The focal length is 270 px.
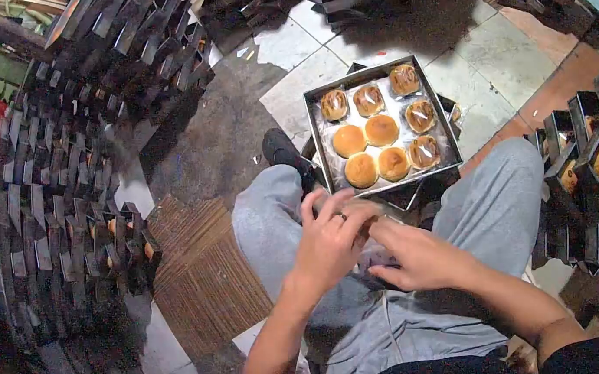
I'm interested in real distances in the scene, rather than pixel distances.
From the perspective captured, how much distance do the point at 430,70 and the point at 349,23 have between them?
1.397 feet

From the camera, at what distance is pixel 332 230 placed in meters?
0.359

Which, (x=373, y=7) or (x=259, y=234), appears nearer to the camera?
(x=259, y=234)

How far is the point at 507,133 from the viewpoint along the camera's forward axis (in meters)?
0.749

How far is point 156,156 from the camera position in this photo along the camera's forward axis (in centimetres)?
142.4

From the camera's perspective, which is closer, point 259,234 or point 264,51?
point 259,234

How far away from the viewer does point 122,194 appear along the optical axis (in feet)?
4.730

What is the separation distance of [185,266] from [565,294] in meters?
1.725

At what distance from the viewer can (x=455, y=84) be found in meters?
0.890

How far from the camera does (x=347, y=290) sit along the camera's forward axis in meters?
0.496

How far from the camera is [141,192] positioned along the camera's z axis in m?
1.432

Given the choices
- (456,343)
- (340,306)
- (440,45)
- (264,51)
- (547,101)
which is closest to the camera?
(456,343)

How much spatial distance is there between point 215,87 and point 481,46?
1.309 metres

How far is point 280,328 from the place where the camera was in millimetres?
345

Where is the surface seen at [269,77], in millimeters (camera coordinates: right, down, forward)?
(-153, -508, 1173)

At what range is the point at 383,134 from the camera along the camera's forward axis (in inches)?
31.47

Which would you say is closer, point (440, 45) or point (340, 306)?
point (340, 306)

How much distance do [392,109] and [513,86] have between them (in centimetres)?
57.9

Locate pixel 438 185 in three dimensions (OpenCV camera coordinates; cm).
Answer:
(49.2, -0.4, 85.7)

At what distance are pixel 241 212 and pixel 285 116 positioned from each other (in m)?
0.676

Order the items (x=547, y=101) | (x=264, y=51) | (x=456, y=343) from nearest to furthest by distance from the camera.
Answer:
(x=456, y=343)
(x=547, y=101)
(x=264, y=51)

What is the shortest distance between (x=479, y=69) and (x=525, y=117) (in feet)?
0.922

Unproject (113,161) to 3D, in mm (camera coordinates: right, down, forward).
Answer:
(-1252, -151, 1460)
